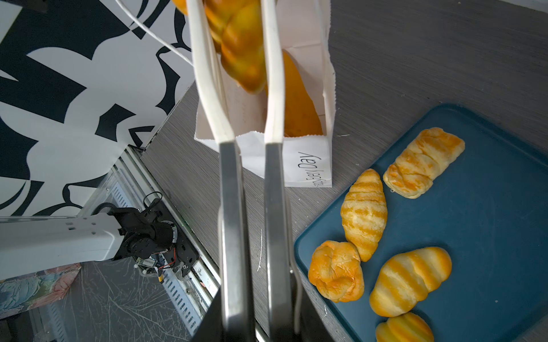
* **the croissant @ (415, 271) longest dimension:** 13.2cm.
* **depth at the pastry @ (364, 213):** 30.1cm.
